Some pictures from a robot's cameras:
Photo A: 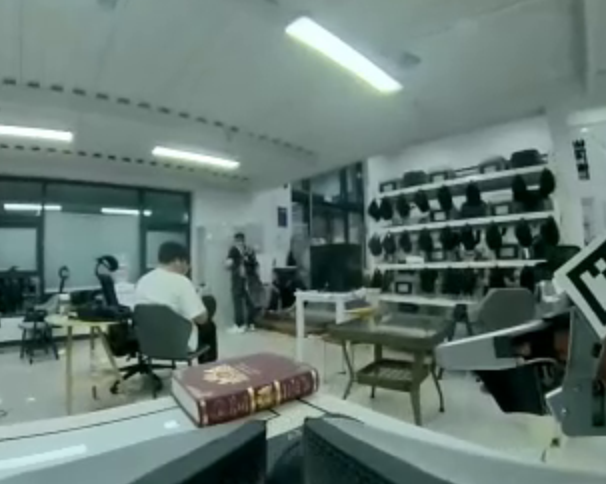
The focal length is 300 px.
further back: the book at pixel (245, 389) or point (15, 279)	Point (15, 279)
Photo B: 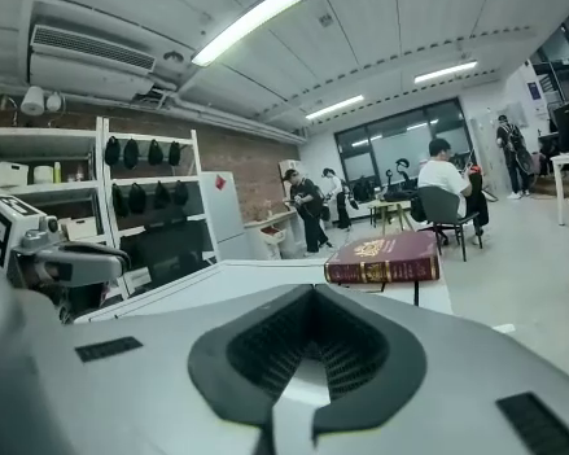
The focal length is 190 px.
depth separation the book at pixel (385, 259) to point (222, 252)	2.05 m
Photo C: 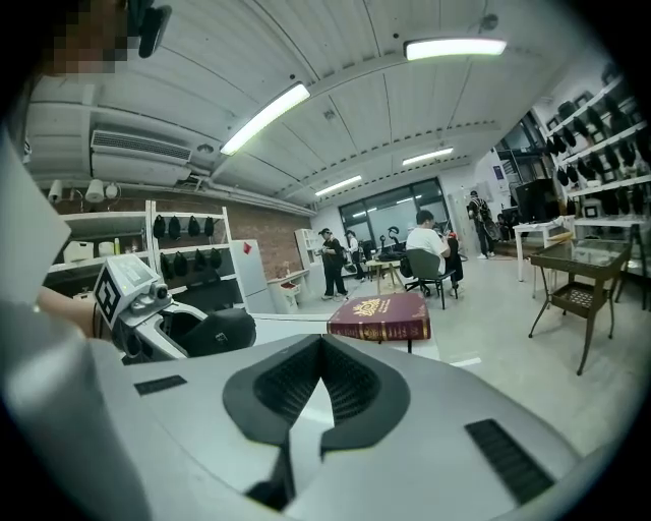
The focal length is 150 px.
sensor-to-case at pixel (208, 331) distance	0.12 m
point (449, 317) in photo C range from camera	1.40 m
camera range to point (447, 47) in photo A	2.31 m
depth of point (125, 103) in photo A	2.94 m
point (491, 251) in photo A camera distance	2.70 m
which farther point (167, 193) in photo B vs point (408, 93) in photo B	Point (408, 93) in photo B
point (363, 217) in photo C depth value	4.49 m
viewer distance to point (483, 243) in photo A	2.77 m
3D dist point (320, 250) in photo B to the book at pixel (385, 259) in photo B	3.07 m
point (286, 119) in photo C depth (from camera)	1.67 m
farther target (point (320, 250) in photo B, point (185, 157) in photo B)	Point (320, 250) in photo B
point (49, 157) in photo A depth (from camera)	3.72 m
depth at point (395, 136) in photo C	2.44 m
